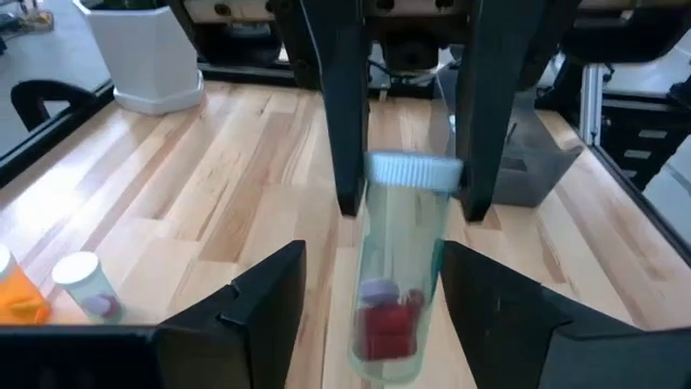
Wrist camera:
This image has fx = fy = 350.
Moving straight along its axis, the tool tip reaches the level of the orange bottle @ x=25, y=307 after 11.6 centimeters.
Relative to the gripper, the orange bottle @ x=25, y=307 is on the left.
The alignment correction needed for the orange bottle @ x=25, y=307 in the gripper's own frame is 25.0 centimeters left and 10.9 centimeters down.
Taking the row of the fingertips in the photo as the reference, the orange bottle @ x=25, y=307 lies below it.
